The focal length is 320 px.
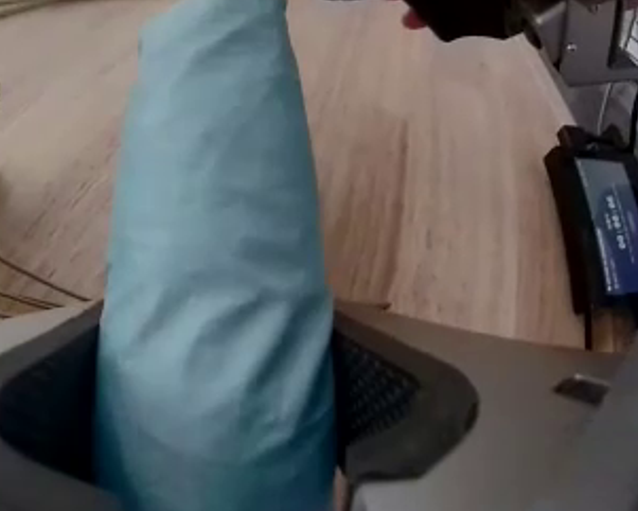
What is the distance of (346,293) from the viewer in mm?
156

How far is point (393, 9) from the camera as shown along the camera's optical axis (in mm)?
277

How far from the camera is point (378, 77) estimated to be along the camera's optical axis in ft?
0.726

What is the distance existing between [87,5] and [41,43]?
63 millimetres

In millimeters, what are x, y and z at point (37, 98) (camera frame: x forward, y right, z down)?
(123, -164, -84)

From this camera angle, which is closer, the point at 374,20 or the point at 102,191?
the point at 102,191

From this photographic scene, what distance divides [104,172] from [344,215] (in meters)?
0.124

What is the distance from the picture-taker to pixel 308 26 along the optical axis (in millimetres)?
223

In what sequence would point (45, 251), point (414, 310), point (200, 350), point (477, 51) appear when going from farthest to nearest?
point (477, 51), point (414, 310), point (45, 251), point (200, 350)

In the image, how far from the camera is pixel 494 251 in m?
0.196

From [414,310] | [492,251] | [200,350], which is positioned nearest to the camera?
[200,350]

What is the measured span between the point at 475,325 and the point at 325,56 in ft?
0.650

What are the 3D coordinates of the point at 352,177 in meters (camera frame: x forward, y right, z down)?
(0.180, 0.020, -0.042)

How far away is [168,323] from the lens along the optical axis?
70 mm

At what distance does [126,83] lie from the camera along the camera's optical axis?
0.486 feet

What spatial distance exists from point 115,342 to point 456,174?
0.207 metres

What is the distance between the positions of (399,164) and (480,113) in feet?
0.366

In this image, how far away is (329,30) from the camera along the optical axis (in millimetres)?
228

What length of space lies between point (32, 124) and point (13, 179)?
39 mm

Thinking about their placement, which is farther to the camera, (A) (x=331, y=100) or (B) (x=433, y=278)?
(A) (x=331, y=100)

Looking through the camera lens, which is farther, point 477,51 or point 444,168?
point 477,51

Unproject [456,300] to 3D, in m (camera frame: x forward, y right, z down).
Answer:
(0.175, 0.070, 0.024)

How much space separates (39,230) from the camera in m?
0.110
